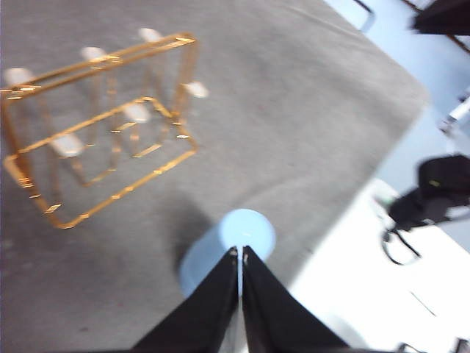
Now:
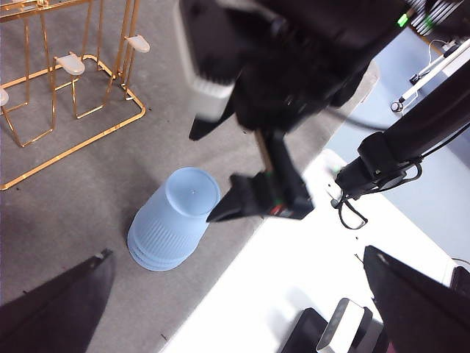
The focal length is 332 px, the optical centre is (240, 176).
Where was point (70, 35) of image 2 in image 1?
[128, 79]
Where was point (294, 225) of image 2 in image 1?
[341, 261]
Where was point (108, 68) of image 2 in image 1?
[165, 109]
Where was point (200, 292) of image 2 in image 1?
hidden
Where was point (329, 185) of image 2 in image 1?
[379, 216]
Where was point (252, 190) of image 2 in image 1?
moved
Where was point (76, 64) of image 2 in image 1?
[139, 113]
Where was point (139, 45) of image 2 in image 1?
[195, 91]
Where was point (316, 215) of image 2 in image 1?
[367, 250]
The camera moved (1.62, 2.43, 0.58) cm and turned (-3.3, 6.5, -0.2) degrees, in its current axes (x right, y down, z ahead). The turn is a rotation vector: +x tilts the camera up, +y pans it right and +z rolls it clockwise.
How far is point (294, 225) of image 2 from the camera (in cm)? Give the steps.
Same point in image 1: (341, 261)
Lens distortion: small
Without the rotation = (341, 261) rotated by (3.3, -6.5, 0.2) degrees = (300, 239)
Disparity in y = 239 − 225 = 14 px
Pixels from centre = 239 − 176 = 63 px
Depth = (focal length × move down − pixels from centre × move ahead) / disparity = (332 × 2.43 − 63 × 0.58) / 14 = (806.76 − 36.54) / 14 = 770.22 / 14 = 55.0 cm
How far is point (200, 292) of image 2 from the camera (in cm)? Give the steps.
Same point in image 1: hidden, so can't triangulate
Depth ≈ 43.8 cm
